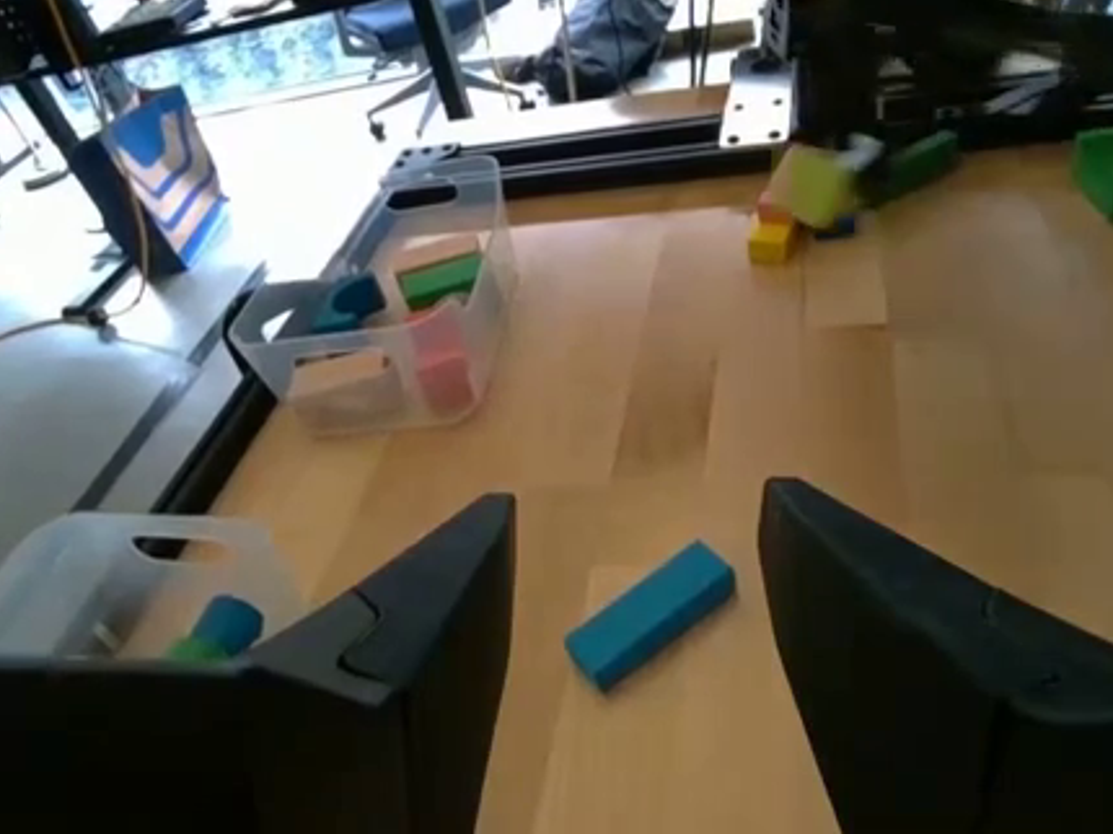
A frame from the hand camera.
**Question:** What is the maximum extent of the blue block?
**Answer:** It measures roughly 0.078 meters.

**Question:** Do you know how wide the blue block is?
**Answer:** Just about 0.027 meters.

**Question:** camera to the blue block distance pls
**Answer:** Estimated at 0.352 meters.

